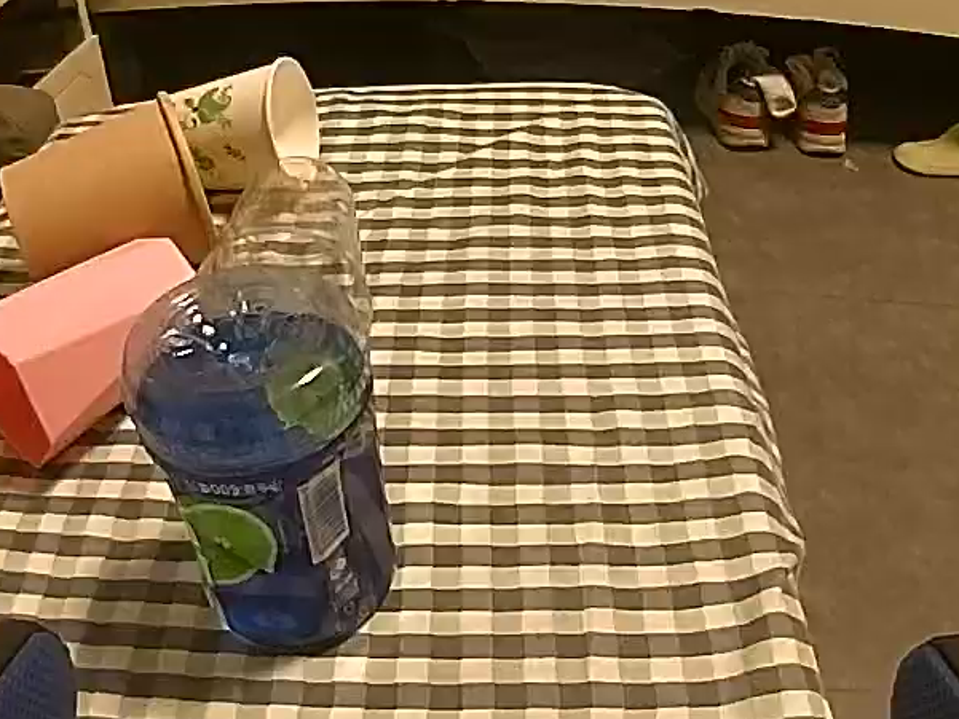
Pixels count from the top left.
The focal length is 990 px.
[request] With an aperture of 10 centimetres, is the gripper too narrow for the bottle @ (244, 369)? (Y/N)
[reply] N
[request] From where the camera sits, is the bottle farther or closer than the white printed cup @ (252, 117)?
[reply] Closer
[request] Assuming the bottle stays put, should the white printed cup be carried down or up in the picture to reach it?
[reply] Down
